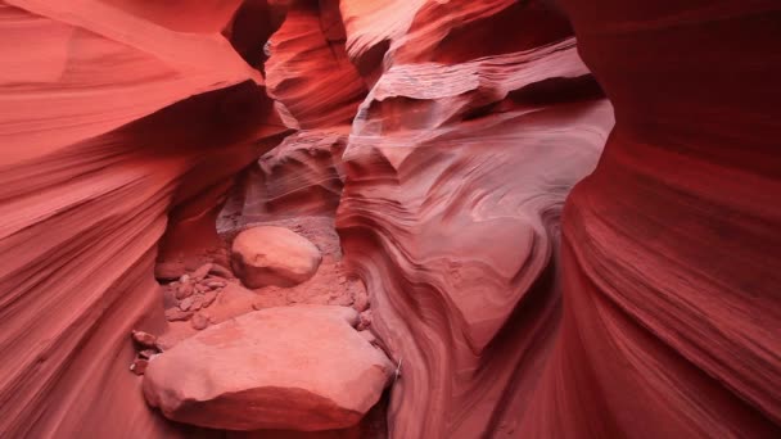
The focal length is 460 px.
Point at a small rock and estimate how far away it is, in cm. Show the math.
Location: (271, 372)
Edge pixels: (143, 383), (394, 365)
Size in the image = sqrt((394 - 143)**2 + (383 - 365)**2) = 252 px
True size ~ 95.0 cm
Distance = focal length * true size / size in the image = 460 * 95.0 / 252 = 173.4 cm
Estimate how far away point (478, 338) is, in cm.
171.2
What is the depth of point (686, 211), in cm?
103.0
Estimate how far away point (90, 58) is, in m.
2.056
